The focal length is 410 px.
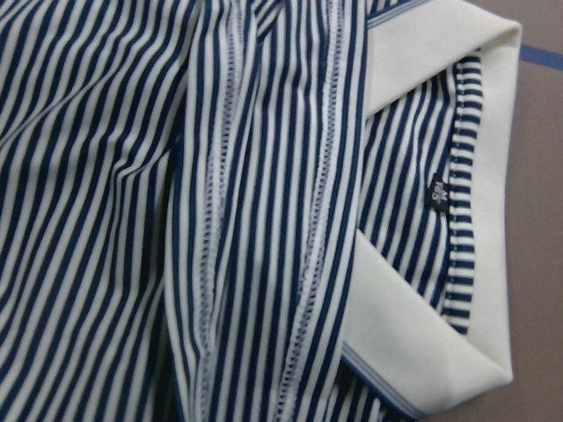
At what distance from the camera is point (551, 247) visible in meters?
0.19

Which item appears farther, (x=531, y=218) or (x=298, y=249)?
(x=531, y=218)

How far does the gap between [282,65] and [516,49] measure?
0.12 m

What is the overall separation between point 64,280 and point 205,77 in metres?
0.10

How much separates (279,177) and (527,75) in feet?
0.46

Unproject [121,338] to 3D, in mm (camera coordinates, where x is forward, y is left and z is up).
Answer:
(150, 59, -48)

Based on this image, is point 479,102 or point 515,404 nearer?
point 515,404

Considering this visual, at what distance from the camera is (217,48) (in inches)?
6.89

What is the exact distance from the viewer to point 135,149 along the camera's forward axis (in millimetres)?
169

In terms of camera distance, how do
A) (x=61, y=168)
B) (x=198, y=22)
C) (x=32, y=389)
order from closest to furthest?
(x=32, y=389) → (x=61, y=168) → (x=198, y=22)

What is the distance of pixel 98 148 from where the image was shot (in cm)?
16.6

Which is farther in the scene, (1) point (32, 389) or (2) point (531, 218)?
(2) point (531, 218)

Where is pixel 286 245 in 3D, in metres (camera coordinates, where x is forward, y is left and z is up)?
(0.165, -0.001, -0.015)

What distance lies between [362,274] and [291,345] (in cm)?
4.1

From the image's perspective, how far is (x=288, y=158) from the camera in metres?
0.17

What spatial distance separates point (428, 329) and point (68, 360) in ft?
0.45

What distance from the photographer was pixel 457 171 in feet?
0.61

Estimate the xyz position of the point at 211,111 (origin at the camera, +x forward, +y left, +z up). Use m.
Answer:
(0.168, 0.029, 0.041)

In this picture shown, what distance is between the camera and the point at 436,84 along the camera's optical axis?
19.7cm

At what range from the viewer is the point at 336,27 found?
0.633ft

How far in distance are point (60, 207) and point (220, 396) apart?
0.10 meters

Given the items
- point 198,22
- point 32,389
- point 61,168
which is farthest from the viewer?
point 198,22

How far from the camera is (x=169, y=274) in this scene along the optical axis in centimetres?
15.3
